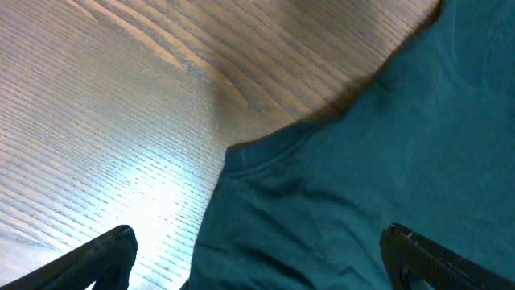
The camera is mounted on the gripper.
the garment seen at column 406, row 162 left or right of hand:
Right
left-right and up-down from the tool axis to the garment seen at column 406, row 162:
Right: 5.7 inches; down: 2.2 inches
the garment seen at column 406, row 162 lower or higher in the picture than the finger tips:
Higher
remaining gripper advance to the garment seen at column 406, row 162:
6.0 inches
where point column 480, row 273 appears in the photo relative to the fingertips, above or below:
Below
